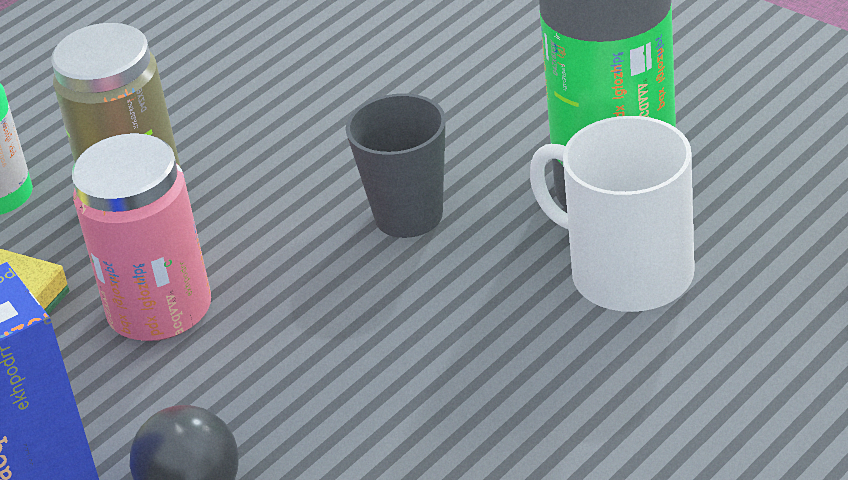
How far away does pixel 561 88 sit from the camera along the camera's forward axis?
137.2 cm

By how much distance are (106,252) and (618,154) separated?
0.348 m

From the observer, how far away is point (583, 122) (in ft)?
4.517

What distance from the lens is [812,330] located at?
4.345ft

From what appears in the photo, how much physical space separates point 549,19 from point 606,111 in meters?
0.075

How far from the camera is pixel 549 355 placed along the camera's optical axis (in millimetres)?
1333

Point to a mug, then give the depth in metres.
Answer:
[630,228], 1.310 metres

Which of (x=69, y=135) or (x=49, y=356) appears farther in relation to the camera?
(x=69, y=135)

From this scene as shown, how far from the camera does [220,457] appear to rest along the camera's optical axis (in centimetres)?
122.6

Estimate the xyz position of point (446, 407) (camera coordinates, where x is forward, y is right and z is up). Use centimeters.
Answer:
(130.6, 1.4, -10.8)

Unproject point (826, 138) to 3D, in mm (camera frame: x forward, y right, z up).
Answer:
(1476, 292, 74)

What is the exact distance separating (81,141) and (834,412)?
54.9cm

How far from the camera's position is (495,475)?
1256mm

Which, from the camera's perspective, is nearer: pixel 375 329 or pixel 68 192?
pixel 375 329

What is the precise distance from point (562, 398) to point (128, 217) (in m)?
0.302

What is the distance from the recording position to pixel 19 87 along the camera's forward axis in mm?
1636

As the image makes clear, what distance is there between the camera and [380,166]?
4.561 ft
